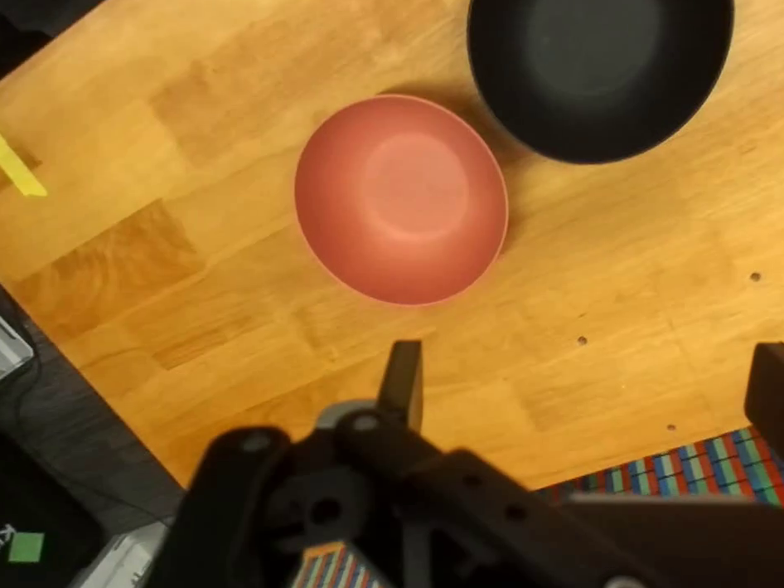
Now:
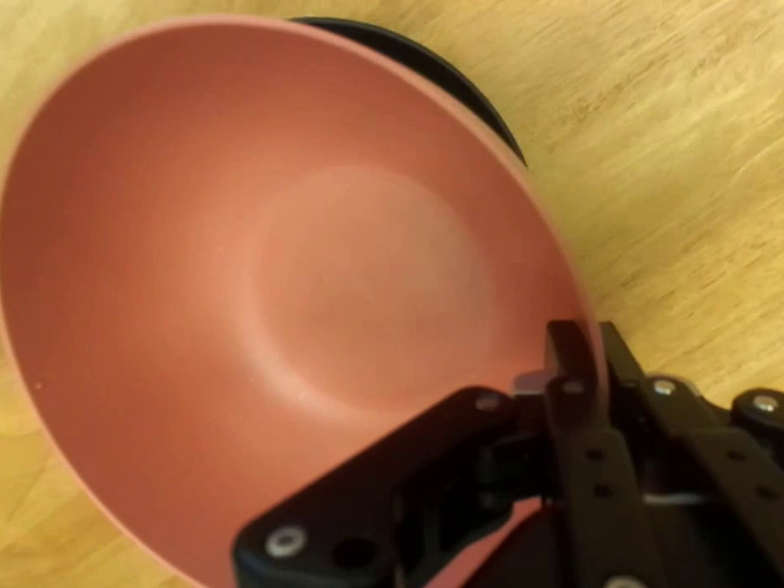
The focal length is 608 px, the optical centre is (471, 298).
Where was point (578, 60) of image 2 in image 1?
out of view
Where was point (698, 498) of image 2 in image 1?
on the gripper
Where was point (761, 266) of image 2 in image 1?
out of view
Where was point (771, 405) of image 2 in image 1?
on the gripper
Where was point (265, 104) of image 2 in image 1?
out of view
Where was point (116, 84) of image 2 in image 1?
out of view
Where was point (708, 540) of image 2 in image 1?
on the gripper
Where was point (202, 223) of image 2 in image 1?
out of view
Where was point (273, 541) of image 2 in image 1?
on the gripper
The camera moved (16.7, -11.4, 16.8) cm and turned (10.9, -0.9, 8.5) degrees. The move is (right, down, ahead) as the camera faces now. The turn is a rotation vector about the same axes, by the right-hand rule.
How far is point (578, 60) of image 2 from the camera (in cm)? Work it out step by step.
In image 1: out of view, so can't triangulate
Depth by eye ≈ 27.4 cm
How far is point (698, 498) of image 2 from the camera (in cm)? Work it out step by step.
In image 1: it moves with the camera, so can't triangulate
Depth by eye ≈ 9.8 cm
